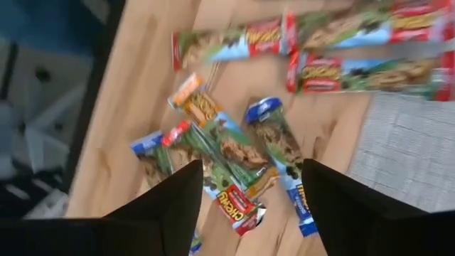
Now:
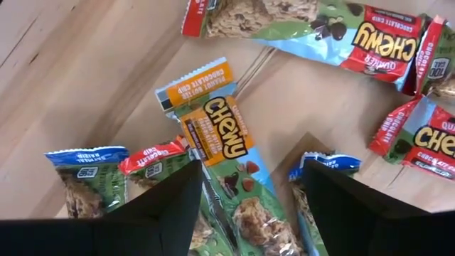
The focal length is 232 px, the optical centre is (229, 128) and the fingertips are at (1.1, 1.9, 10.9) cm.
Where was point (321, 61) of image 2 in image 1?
[239, 57]
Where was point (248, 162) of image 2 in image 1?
[219, 119]
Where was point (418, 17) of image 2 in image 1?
[276, 16]
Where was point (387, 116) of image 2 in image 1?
[288, 70]
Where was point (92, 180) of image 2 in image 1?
[152, 155]
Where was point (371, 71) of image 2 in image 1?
[264, 51]
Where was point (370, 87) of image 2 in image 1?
[275, 59]
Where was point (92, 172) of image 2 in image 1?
[151, 151]
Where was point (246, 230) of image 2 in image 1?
[228, 155]
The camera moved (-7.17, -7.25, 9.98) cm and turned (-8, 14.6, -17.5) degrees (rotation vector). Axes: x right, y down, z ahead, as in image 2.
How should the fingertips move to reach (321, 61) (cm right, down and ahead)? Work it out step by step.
Match in image 1: (239, 57)
Lens distortion: small
With the camera's turn undone = (239, 57) rotated by (8, -14.6, 17.5) degrees = (207, 17)
Parallax in x = 207 − 321 = -114 px
Pixels from centre = 207 − 229 = -22 px
Depth = (focal length × move right − pixels from centre × move ahead) ÷ parallax = (232 × (-7.17) − (-22) × 9.98) ÷ (-114) = (-1663.44 − (-219.56)) ÷ (-114) = -1443.88 ÷ (-114) = 12.7 cm
Right of the camera = (x − centre x) × depth ÷ focal length = (321 − 229) × 12.7 ÷ 232 = 5.0 cm
Down from the camera = (y − centre y) × depth ÷ focal length = (61 − 128) × 12.7 ÷ 232 = -3.7 cm
From the fingertips = (right, down, depth) − fingertips = (5.0, -3.7, 12.7) − (1.1, 1.9, 10.9) = (3.9, -5.6, 1.8) cm
Between the fingers? no
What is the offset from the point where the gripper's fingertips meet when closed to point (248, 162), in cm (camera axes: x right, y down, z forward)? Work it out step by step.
Match in image 1: (219, 119)
Lens distortion: small
With the camera's turn undone = (219, 119) rotated by (8, -14.6, 17.5) degrees = (167, 73)
Parallax in y = 73 − 162 = -89 px
Pixels from centre = 73 − 128 = -55 px
Depth = (focal length × move down − pixels from centre × move ahead) ÷ parallax = (232 × (-7.25) − (-55) × 9.98) ÷ (-89) = (-1682 − (-548.9)) ÷ (-89) = -1133.1 ÷ (-89) = 12.7 cm
Right of the camera = (x − centre x) × depth ÷ focal length = (248 − 229) × 12.7 ÷ 232 = 1.0 cm
Down from the camera = (y − centre y) × depth ÷ focal length = (162 − 128) × 12.7 ÷ 232 = 1.9 cm
From the fingertips = (right, down, depth) − fingertips = (1.0, 1.9, 12.7) − (1.1, 1.9, 10.9) = (-0.1, 0.0, 1.8) cm
Between the fingers? no
